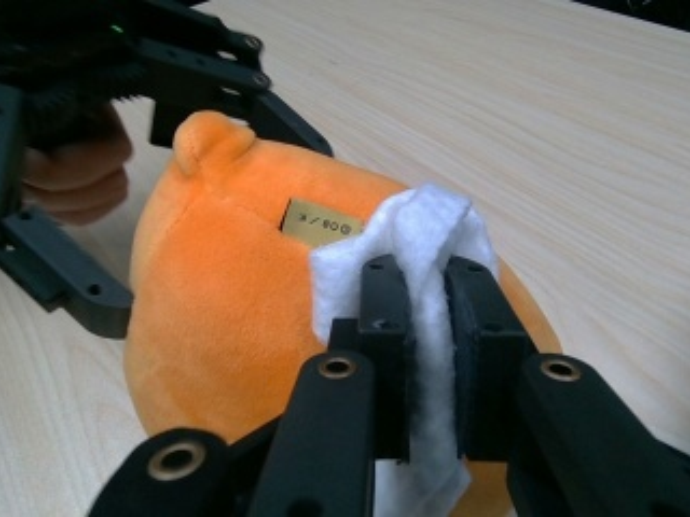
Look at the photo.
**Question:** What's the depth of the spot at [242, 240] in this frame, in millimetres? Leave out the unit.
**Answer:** 112

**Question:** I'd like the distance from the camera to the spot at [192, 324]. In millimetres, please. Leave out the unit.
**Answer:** 104

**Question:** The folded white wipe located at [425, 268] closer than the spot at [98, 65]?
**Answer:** yes

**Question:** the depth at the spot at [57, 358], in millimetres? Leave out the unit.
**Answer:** 229

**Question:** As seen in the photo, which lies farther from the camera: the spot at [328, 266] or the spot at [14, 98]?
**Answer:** spot at [14, 98]

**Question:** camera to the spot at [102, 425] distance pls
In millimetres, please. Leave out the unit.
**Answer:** 203

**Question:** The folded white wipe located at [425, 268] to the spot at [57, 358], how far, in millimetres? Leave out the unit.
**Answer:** 208

